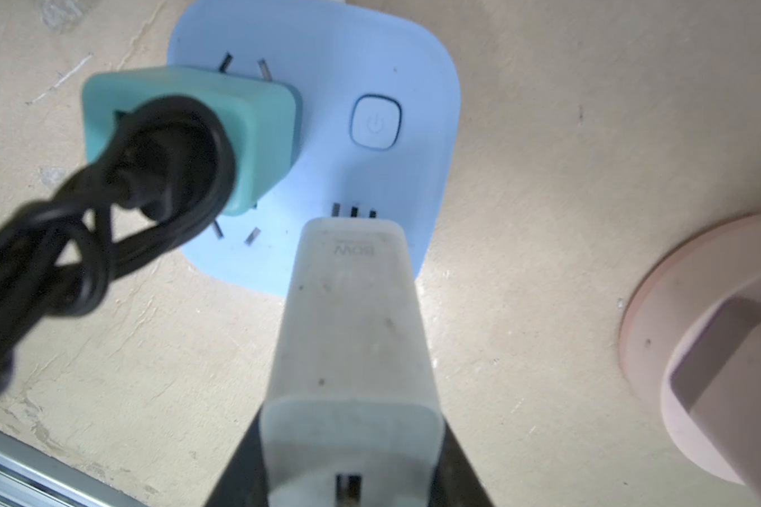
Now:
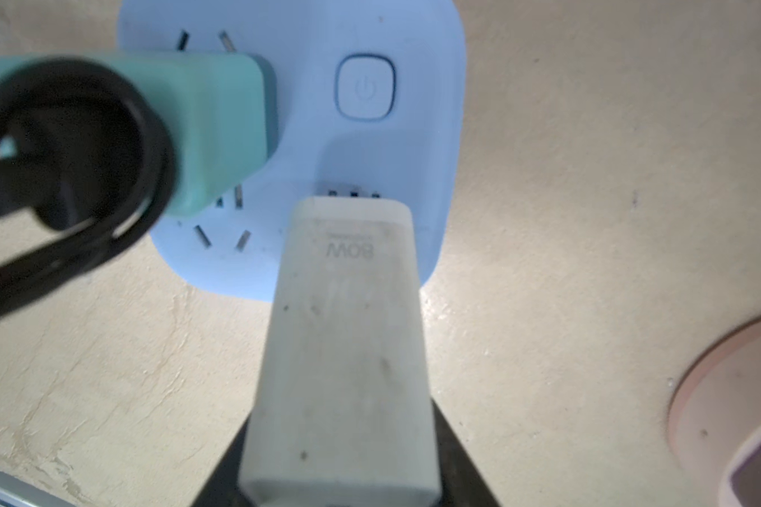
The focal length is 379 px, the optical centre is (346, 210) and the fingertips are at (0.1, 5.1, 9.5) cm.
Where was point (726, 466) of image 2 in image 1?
[666, 367]
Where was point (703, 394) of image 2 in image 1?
[647, 306]
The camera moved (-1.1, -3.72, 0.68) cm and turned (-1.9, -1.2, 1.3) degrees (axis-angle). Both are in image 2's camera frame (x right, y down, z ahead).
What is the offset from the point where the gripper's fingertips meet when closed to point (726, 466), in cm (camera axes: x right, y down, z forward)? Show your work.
Same point in image 1: (666, 367)
Lens distortion: small
Without the rotation = (666, 367) rotated by (1.9, 1.2, -1.3) degrees = (679, 348)
Shift in y = 348 − 466 = -118 px
Pixels from centre = 348 − 210 = 138 px
Depth = (focal length × move down − pixels from centre × move ahead) ÷ shift = (379 × (-3.72) − 138 × 0.68) ÷ (-118) = (-1409.88 − 93.84) ÷ (-118) = -1503.72 ÷ (-118) = 12.7 cm
Right of the camera ≈ 12.8 cm
Down from the camera ≈ 8.0 cm
From the fingertips = (right, down, depth) − fingertips = (12.8, 8.0, 12.7) − (0.1, 5.1, 9.5) = (12.7, 2.9, 3.2) cm
Would closing now pinch that exact spot? no
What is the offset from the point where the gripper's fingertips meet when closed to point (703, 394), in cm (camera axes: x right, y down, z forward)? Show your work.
Same point in image 1: (647, 306)
Lens distortion: small
Without the rotation = (647, 306) rotated by (1.9, 1.2, -1.3) degrees = (660, 287)
Shift in y = 287 − 394 = -107 px
Pixels from centre = 287 − 210 = 77 px
Depth = (focal length × move down − pixels from centre × move ahead) ÷ shift = (379 × (-3.72) − 77 × 0.68) ÷ (-107) = (-1409.88 − 52.36) ÷ (-107) = -1462.24 ÷ (-107) = 13.7 cm
Right of the camera ≈ 13.0 cm
Down from the camera ≈ 6.2 cm
From the fingertips = (right, down, depth) − fingertips = (13.0, 6.2, 13.7) − (0.1, 5.1, 9.5) = (12.9, 1.1, 4.2) cm
Would closing now pinch that exact spot? no
